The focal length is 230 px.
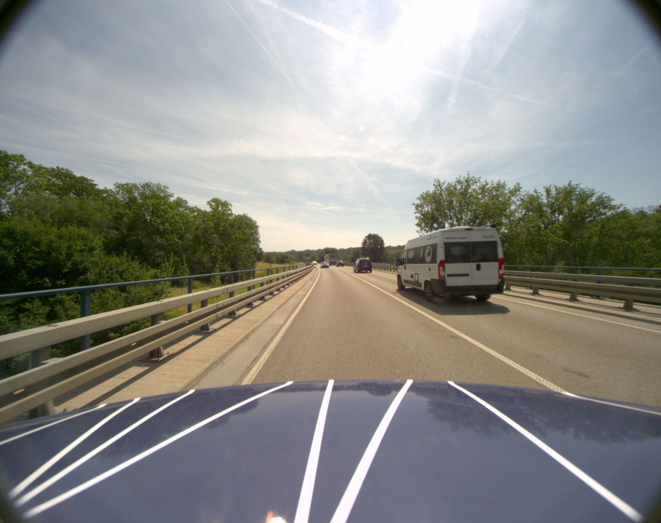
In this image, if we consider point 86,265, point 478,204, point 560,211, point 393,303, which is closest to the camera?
point 393,303

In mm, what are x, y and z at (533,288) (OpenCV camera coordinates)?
(4948, 600, 5685)

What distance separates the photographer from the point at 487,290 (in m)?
5.63

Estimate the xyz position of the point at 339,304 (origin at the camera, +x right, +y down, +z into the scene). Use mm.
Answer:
(279, 1543, 8970)

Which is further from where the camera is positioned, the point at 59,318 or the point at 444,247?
the point at 59,318

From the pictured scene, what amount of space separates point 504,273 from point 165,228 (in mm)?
65817

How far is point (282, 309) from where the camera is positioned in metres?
8.21

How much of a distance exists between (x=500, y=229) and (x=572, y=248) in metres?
62.1

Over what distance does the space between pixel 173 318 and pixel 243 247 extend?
56.5 metres

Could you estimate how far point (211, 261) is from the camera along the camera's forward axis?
6260 centimetres

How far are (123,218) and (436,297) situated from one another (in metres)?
71.7

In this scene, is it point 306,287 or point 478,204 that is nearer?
point 306,287

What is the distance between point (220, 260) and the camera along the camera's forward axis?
5616 cm

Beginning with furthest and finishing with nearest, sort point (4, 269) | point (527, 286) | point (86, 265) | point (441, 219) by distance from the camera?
point (441, 219) > point (86, 265) > point (4, 269) > point (527, 286)

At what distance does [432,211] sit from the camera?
128ft

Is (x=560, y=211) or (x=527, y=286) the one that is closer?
(x=527, y=286)

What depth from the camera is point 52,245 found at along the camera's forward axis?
1795 centimetres

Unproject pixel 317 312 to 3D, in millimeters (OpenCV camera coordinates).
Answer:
(-462, 1593, 7662)

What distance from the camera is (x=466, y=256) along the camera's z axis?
566 centimetres

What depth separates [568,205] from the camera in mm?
45563

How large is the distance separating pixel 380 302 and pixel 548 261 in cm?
498

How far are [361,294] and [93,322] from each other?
57.3ft

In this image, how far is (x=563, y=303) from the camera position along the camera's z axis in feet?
24.5
